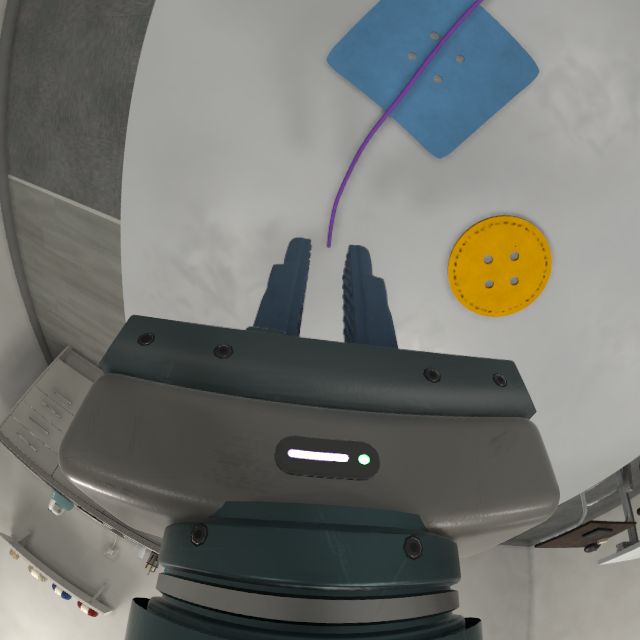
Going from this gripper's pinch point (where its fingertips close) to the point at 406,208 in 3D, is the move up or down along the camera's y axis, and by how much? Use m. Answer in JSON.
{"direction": "up", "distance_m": 0.036}

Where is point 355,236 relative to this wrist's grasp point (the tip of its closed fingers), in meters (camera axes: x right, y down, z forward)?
(0.019, -0.022, 0.038)

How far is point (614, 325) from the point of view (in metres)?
0.18

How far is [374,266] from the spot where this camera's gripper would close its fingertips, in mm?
58

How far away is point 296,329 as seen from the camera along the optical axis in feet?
0.33

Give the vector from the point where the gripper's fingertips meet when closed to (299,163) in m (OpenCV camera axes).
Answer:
(-0.016, -0.063, 0.017)

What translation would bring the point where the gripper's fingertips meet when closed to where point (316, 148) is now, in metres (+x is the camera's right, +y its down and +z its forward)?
(-0.006, -0.070, 0.009)

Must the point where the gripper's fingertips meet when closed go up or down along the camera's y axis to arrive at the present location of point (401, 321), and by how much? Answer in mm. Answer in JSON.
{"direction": "down", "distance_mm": 33}

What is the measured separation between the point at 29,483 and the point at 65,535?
1.608ft

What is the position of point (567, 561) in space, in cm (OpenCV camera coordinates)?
(244.8, 238.9, 181.4)

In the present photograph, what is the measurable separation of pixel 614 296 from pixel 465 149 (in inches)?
6.44

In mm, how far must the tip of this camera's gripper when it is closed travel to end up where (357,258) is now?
22

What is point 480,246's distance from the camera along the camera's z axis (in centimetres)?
18.0

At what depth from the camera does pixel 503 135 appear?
138 mm

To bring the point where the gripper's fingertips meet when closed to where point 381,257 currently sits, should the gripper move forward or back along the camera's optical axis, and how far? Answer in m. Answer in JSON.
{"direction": "forward", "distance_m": 0.043}

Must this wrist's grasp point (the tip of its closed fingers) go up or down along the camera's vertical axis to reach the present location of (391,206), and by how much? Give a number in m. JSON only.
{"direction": "up", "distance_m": 0.037}

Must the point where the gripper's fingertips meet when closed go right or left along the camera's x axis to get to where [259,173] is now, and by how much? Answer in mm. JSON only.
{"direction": "left", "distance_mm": 42}

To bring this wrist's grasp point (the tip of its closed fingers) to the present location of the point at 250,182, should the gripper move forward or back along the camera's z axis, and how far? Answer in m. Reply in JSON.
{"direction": "forward", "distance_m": 0.030}

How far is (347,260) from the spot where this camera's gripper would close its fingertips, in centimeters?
1.2

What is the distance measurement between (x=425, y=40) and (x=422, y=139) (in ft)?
0.19
